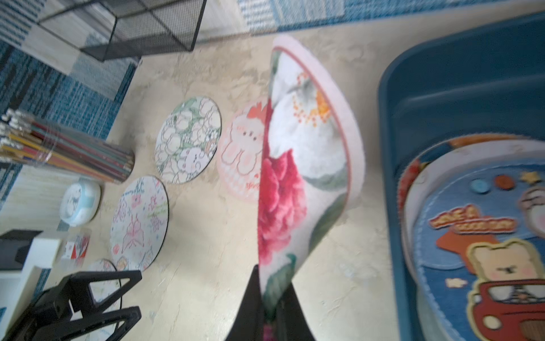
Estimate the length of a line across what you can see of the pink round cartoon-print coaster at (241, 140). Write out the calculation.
Real span ≈ 15.4 cm
Opposite edges: (236, 196), (244, 108)
Span in the image = √((244 - 236)² + (196 - 108)²) = 88 px
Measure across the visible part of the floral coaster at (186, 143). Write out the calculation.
Real span ≈ 18.4 cm
Opposite edges: (168, 182), (208, 98)
Span in the image = √((208 - 168)² + (182 - 98)²) = 93 px
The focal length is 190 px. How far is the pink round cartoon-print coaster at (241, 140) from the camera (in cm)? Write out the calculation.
Distance = focal length · real span / span in the image = 190 · 15.4 / 88 = 33.2 cm
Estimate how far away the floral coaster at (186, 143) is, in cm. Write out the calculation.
Distance = focal length · real span / span in the image = 190 · 18.4 / 93 = 37.6 cm
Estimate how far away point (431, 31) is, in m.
0.266
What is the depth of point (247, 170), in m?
0.325
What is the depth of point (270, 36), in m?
0.385
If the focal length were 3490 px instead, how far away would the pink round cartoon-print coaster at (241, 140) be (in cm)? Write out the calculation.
Distance = focal length · real span / span in the image = 3490 · 15.4 / 88 = 610.8 cm
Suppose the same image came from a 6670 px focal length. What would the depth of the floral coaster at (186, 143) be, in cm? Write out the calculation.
Distance = focal length · real span / span in the image = 6670 · 18.4 / 93 = 1319.7 cm
